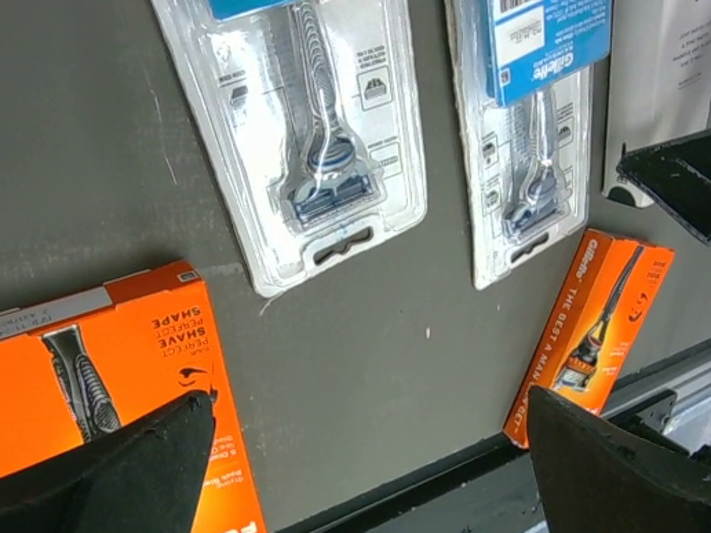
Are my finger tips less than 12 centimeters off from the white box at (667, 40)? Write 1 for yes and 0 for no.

0

